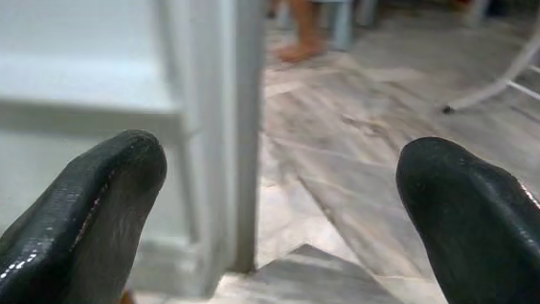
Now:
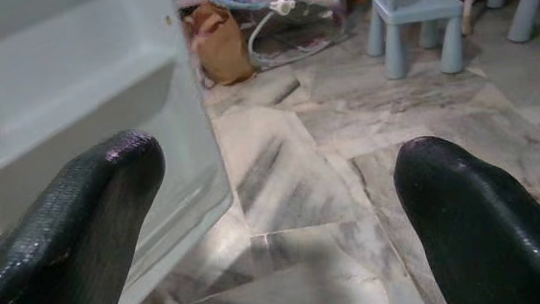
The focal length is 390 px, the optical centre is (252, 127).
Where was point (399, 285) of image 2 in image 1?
[293, 186]
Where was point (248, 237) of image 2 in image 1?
hidden
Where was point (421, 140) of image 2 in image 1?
on the gripper
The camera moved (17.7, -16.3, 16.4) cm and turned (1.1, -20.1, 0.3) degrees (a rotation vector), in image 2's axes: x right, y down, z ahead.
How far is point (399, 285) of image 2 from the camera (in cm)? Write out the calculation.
Same point in image 1: (293, 186)
Lens distortion: small
With the camera's turn undone = (293, 186) rotated by (-1.1, 20.1, -0.3) degrees = (444, 200)
Disparity in y = 200 - 285 = -85 px
Pixels from centre = 200 - 127 = 73 px
Depth = (focal length × move down - pixels from centre × move ahead) / disparity = (390 × (-16.3) - 73 × 16.4) / (-85) = (-6357 - 1197.2) / (-85) = -7554.2 / (-85) = 88.9 cm
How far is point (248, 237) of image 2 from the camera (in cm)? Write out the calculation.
Same point in image 1: hidden, so can't triangulate
Estimated depth ≈ 106.1 cm
